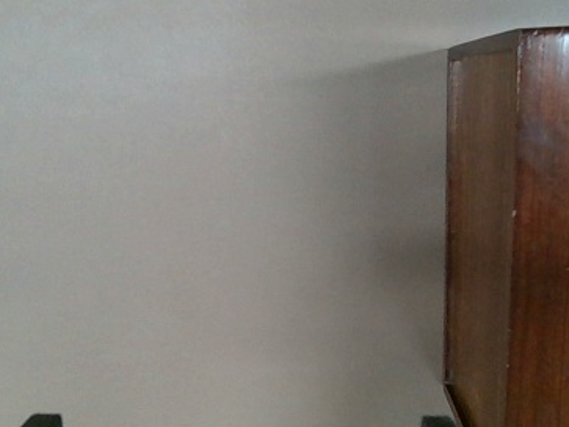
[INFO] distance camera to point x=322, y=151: 59.8 cm
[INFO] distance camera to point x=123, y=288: 63.8 cm
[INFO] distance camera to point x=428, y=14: 56.6 cm
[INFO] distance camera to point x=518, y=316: 40.3 cm
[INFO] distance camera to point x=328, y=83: 58.5 cm
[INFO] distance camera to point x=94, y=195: 62.0 cm
